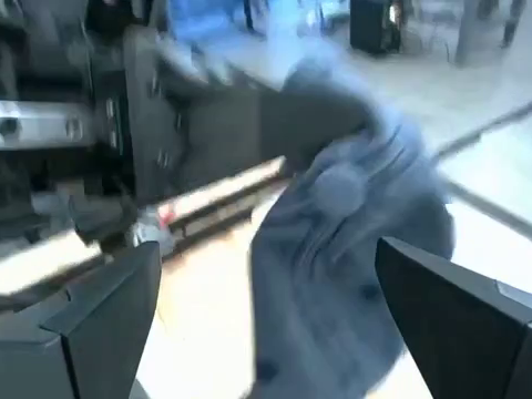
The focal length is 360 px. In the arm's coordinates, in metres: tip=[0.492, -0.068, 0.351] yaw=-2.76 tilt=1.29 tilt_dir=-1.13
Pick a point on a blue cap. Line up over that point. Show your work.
Blue cap: at (344, 244)
Where the gripper would land: (294, 343)
Gap right in the picture: about 0.025 m
Gap up in the picture: about 0.024 m
Picture right, in the arm's axes = (cos(yaw), sin(yaw)) = (cos(-2.76), sin(-2.76)) = (-0.928, -0.372)
Picture up, in the arm's axes = (-sin(yaw), cos(yaw)) = (0.372, -0.928)
Move = gap right * picture right + gap up * picture up = 0.025 * (-0.928, -0.372) + 0.024 * (0.372, -0.928) = (-0.014, -0.032) m
Target = tip + move = (0.492, -0.068) + (-0.014, -0.032) = (0.478, -0.100) m
Length of the move = sqrt((-0.014)^2 + (-0.032)^2) = 0.035 m
Already lined up (within 0.02 m)? 0.035 >= 0.02, so no
